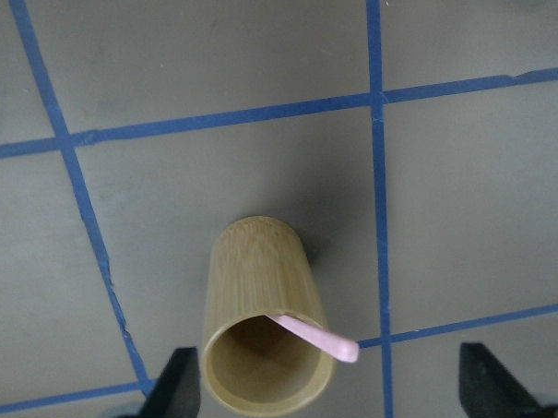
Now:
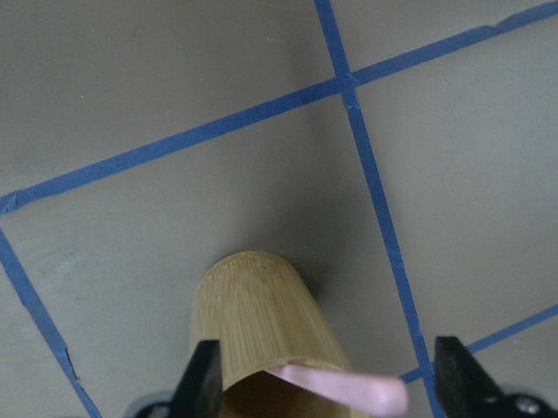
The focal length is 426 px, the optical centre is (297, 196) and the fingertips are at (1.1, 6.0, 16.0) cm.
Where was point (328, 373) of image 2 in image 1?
[313, 328]
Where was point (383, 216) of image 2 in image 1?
[380, 212]
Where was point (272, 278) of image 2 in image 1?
[282, 244]
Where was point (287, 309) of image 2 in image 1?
[289, 272]
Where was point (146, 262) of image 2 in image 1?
[183, 207]
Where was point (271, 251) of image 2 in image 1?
[284, 221]
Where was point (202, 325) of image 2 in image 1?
[223, 270]
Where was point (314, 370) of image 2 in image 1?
[303, 323]
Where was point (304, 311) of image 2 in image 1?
[302, 276]
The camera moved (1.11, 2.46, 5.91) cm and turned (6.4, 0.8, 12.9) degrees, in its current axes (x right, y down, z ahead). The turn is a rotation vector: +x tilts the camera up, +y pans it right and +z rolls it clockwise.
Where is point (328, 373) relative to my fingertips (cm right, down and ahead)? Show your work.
In image 1: (313, 328)
Lens distortion: small
With the camera's turn undone = (313, 328) rotated by (-6.4, -0.8, -12.9) degrees = (343, 375)
Shift in x = 343 - 328 = 15 px
Pixels from centre = 343 - 297 = 46 px
Depth = (focal length · move right - pixels from centre · move ahead) / shift = (426 · 1.11 - 46 · 5.91) / 15 = (472.86 - 271.86) / 15 = 201 / 15 = 13.4 cm
Right of the camera = (x - centre x) · depth / focal length = (328 - 297) · 13.4 / 426 = 1.0 cm
Down from the camera = (y - centre y) · depth / focal length = (373 - 196) · 13.4 / 426 = 5.6 cm
Offset = (right, down, depth) - fingertips = (1.0, 5.6, 13.4) - (1.1, 6.0, 16.0) = (-0.1, -0.4, -2.6) cm
Between the fingers? maybe
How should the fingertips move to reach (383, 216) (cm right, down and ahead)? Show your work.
In image 1: (380, 212)
Lens distortion: small
With the camera's turn undone = (380, 212) rotated by (-6.4, -0.8, -12.9) degrees = (381, 241)
Shift in y = 241 - 216 = 25 px
Pixels from centre = 241 - 196 = 45 px
Depth = (focal length · move down - pixels from centre · move ahead) / shift = (426 · 2.46 - 45 · 5.91) / 25 = (1047.96 - 265.95) / 25 = 782.01 / 25 = 31.3 cm
Right of the camera = (x - centre x) · depth / focal length = (383 - 297) · 31.3 / 426 = 6.3 cm
Down from the camera = (y - centre y) · depth / focal length = (216 - 196) · 31.3 / 426 = 1.5 cm
Offset = (right, down, depth) - fingertips = (6.3, 1.5, 31.3) - (1.1, 6.0, 16.0) = (5.2, -4.5, 15.3) cm
Between the fingers? no
